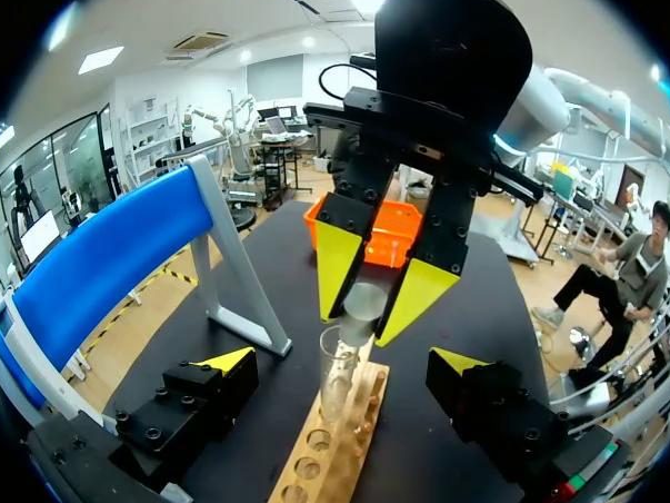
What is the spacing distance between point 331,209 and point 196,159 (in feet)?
0.516

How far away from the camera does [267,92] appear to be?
4.777m

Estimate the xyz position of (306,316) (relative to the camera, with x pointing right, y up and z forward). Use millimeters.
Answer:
(-48, -107, 378)

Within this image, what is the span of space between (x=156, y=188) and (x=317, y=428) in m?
0.252

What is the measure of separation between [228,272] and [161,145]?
185.73 inches

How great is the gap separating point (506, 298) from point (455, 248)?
1.404ft

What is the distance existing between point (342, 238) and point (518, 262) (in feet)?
8.094

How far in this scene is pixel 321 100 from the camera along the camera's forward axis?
4583 millimetres

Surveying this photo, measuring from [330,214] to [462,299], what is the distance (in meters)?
0.389

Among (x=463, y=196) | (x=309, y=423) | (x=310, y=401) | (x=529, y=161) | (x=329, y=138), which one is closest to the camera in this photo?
(x=463, y=196)

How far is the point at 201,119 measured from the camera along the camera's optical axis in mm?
3952

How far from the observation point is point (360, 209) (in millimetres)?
133

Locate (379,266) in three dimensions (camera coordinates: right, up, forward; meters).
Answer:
(0.093, -0.031, 0.489)

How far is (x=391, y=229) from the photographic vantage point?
57.9cm

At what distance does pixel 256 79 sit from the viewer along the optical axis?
15.109 feet

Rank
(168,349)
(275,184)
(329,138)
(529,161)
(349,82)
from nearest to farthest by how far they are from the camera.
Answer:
(168,349), (529,161), (275,184), (329,138), (349,82)

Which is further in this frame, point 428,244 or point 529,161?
point 529,161

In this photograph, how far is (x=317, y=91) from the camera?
449.0 cm

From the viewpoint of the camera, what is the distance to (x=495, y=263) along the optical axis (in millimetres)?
510

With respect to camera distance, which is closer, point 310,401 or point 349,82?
point 310,401

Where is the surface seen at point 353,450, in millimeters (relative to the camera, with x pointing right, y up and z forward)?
(20, -218, 192)

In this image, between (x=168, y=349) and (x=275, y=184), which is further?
(x=275, y=184)

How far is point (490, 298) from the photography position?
0.407 m
